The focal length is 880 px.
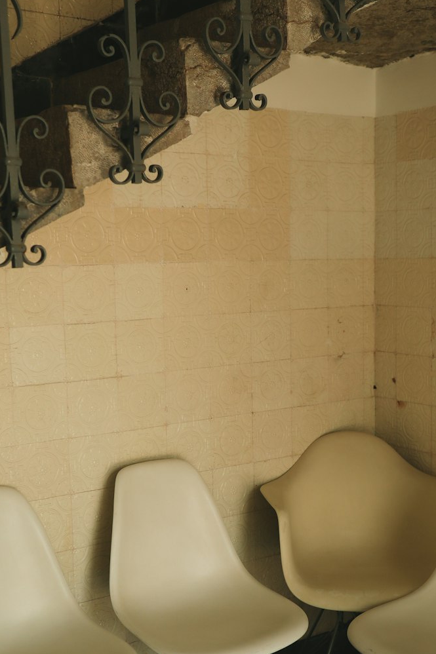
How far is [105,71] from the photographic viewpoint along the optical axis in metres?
2.76

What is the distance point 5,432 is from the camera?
2956 millimetres

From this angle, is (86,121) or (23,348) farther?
(23,348)

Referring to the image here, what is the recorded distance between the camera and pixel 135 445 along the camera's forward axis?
3.24m

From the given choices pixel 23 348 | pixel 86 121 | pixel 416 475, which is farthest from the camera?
pixel 416 475

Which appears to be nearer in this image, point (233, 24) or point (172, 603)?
point (233, 24)

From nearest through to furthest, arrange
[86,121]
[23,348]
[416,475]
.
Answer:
[86,121] < [23,348] < [416,475]

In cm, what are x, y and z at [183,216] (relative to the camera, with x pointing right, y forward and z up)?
(-13, 332, 41)

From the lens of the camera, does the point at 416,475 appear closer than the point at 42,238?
No

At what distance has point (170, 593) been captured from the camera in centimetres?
305

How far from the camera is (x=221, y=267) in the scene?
3.42 m

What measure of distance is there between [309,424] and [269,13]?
1.77 metres

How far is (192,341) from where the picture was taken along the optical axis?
3.36 meters

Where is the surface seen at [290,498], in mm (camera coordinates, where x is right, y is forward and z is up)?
(286, 3429, -675)

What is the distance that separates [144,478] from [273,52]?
152cm

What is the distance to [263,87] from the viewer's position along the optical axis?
3473mm

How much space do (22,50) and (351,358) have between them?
1.81 metres

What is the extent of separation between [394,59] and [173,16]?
3.04 ft

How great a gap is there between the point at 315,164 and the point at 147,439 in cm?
134

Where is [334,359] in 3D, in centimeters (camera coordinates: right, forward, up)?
(50, 376, -14)

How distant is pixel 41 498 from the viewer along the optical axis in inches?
120

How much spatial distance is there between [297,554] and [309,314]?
99 centimetres

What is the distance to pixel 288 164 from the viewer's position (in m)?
3.59
